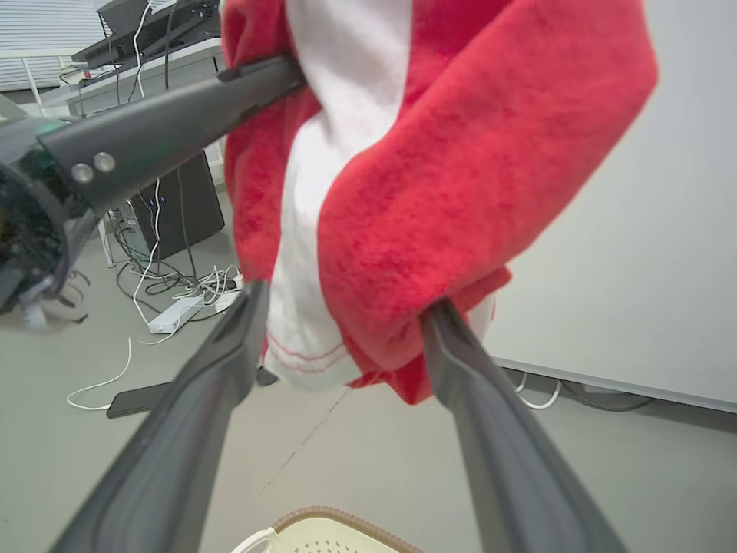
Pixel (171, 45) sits 993 mm from the camera.
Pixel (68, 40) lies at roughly 2199 mm from the camera.
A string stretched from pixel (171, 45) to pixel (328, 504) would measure 1193 mm.
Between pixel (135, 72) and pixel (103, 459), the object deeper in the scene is pixel (135, 72).
